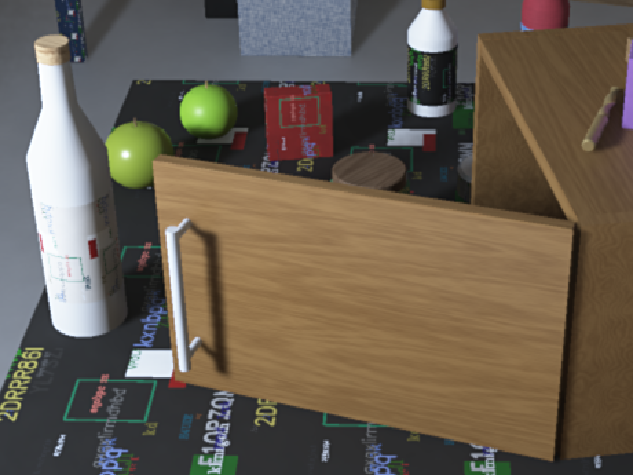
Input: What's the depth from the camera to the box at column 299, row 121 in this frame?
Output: 164 centimeters
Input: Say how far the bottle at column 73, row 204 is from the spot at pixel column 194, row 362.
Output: 19 centimeters
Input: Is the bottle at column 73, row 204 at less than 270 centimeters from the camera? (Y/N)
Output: Y
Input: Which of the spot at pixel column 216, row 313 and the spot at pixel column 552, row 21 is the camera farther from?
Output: The spot at pixel column 552, row 21
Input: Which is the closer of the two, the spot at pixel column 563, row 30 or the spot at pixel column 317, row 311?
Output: The spot at pixel column 317, row 311
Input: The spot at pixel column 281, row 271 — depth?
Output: 118 centimeters
